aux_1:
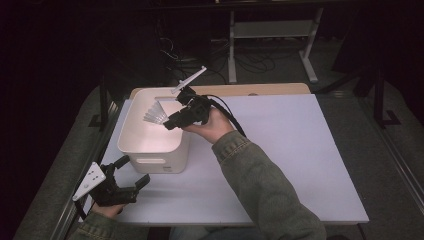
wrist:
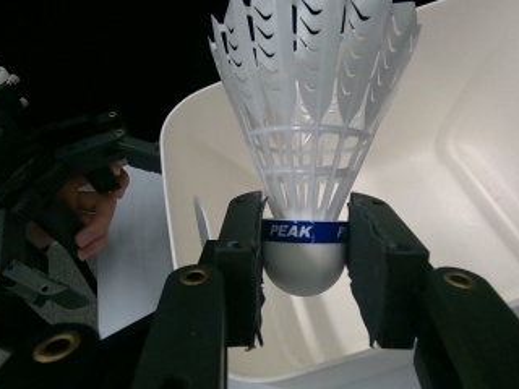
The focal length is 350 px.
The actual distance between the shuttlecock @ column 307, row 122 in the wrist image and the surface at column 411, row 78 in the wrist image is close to 0.24 meters.
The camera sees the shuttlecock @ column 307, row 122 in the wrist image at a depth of 0.08 meters.
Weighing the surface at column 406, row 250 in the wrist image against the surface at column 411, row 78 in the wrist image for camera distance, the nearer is the surface at column 406, row 250 in the wrist image.
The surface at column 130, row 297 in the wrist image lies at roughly 0.33 meters from the camera.
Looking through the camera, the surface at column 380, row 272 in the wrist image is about 0.07 meters away.
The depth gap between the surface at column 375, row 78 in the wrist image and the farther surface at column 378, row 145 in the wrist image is 0.25 meters.
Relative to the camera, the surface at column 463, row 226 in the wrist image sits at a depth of 0.29 meters.
